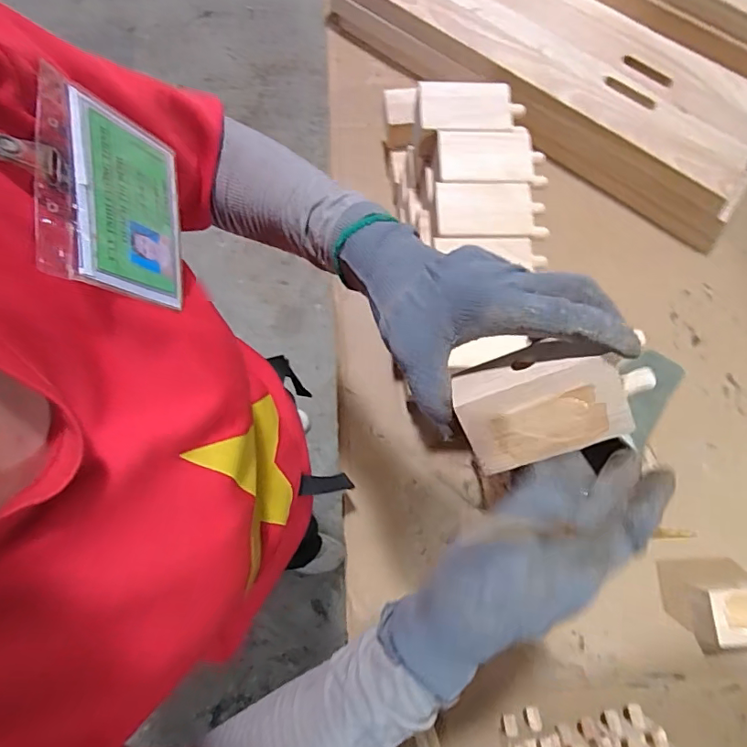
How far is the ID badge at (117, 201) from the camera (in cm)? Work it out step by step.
Opposite edges: (42, 63), (179, 309)
Physical size ≈ 14.1 cm
Size in pixels = sqrt((179 - 42)^2 + (309 - 63)^2) = 282 px
Focal length ≈ 510 px
Depth = focal length * physical size / size in pixels = 510 * 14.1 / 282 = 25.5 cm
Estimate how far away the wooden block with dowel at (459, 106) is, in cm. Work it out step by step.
Opposite edges: (416, 106), (512, 106)
Physical size ≈ 8.8 cm
Size in pixels = 512 - 416 = 96 px
Depth = focal length * physical size / size in pixels = 510 * 8.8 / 96 = 46.8 cm
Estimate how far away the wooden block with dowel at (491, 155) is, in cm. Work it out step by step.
Opposite edges: (434, 158), (536, 159)
Physical size ≈ 9.1 cm
Size in pixels = sqrt((536 - 434)^2 + (159 - 158)^2) = 102 px
Depth = focal length * physical size / size in pixels = 510 * 9.1 / 102 = 45.5 cm
